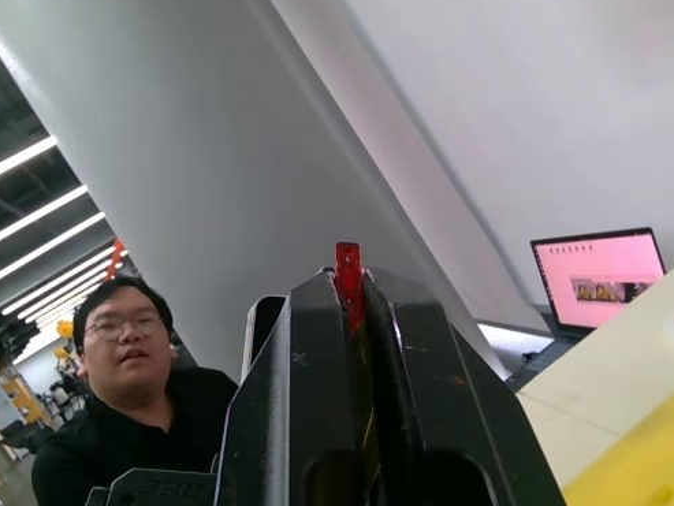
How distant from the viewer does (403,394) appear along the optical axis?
6.4 centimetres

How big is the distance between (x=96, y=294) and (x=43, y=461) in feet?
0.93

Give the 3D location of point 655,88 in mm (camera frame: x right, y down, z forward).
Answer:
(506, -262, 864)

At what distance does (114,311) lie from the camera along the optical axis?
2.968 feet

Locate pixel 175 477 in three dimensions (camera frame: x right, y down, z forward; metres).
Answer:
(-0.045, 0.064, 0.149)

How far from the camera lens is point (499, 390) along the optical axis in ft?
0.22

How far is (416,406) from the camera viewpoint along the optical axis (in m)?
0.06

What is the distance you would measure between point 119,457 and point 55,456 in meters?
0.10

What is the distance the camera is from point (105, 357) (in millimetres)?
894

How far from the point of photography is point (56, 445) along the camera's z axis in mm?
860

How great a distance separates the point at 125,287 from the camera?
93.3 cm

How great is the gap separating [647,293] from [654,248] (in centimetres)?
23.2

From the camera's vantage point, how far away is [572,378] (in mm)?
656

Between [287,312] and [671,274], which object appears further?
[671,274]

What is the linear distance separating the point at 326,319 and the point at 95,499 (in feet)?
0.35

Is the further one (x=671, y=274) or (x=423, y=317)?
(x=671, y=274)

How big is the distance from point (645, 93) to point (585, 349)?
1.509 ft

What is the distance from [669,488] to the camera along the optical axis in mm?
420

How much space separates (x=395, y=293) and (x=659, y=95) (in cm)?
96.6

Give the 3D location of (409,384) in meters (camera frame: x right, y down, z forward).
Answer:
(0.009, 0.016, 0.064)
